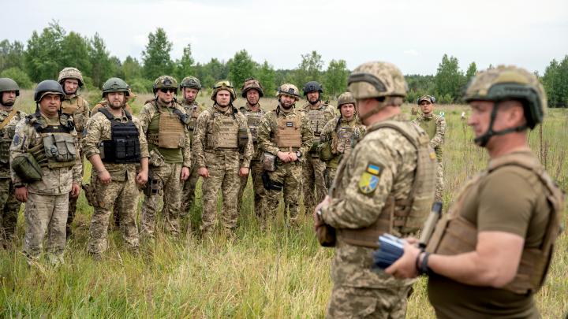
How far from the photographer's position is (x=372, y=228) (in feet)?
8.09

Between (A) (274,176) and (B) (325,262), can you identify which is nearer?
(B) (325,262)

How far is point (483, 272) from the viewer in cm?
173

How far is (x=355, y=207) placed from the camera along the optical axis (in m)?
2.36

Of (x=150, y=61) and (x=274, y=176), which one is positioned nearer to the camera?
(x=274, y=176)

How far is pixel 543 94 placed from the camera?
1.86m

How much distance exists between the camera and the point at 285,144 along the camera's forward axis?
6.54m

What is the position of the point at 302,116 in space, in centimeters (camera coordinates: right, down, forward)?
(28, -67, 673)

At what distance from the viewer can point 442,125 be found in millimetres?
8602

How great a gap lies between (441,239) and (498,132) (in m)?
0.55

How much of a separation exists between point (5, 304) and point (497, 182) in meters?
3.49

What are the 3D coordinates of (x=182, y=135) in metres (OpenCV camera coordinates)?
(-1.41, -0.33, 6.09)

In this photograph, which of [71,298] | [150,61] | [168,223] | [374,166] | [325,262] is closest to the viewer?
[374,166]

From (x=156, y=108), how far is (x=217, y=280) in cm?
300

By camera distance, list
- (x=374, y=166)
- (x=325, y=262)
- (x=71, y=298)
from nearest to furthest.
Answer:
(x=374, y=166) < (x=71, y=298) < (x=325, y=262)

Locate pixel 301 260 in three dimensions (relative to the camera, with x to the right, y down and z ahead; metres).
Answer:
(0.19, 1.10, 4.80)

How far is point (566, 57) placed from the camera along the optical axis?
43438 millimetres

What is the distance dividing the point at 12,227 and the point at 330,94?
1355 inches

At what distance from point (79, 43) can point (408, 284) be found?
156ft

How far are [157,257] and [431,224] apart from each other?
11.1ft

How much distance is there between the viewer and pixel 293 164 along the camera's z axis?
21.5 feet

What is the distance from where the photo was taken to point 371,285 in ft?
8.20

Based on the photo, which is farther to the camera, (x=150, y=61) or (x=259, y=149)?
(x=150, y=61)
